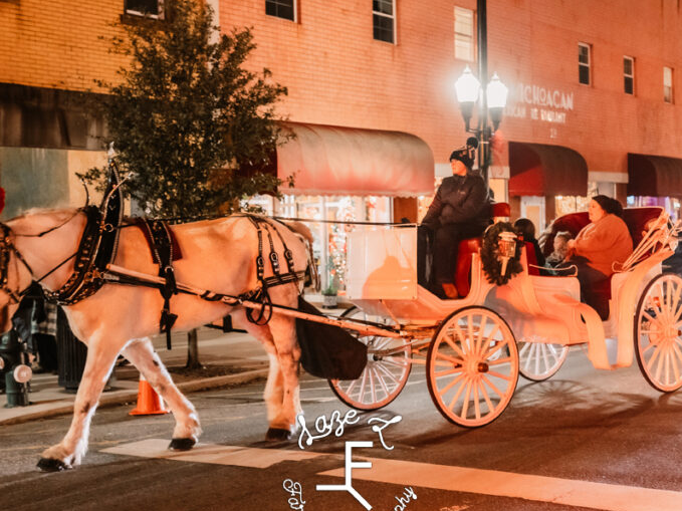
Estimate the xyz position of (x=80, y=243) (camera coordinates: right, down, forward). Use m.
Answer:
(-1.97, -0.09, 7.33)

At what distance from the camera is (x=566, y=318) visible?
29.9ft

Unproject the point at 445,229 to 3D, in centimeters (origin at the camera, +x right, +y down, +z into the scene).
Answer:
(95, -24, 889)

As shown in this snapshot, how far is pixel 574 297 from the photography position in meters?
9.06

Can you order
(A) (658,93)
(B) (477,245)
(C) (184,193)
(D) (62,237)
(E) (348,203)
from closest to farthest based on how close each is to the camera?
(D) (62,237) → (B) (477,245) → (C) (184,193) → (E) (348,203) → (A) (658,93)

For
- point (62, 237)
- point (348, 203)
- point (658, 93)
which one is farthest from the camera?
point (658, 93)

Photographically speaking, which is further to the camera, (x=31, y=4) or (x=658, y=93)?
(x=658, y=93)

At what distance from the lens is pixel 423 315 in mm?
8899

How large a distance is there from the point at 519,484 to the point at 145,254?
337 cm

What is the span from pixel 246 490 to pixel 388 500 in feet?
3.28

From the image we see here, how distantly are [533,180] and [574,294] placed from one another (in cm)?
1524

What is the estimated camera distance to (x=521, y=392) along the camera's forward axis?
33.2ft

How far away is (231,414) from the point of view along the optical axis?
9614 millimetres

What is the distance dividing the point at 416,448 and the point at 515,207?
58.9 feet

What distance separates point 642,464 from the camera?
698cm

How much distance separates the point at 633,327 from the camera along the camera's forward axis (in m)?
9.23

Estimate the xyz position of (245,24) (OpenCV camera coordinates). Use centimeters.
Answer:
(-176, -425, 1780)

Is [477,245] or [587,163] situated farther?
[587,163]

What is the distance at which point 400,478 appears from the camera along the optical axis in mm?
6725

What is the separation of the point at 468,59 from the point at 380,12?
3323 millimetres

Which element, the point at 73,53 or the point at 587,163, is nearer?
the point at 73,53

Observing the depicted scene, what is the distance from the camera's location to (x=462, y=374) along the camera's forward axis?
8.24m

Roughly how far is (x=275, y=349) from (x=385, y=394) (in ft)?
5.28
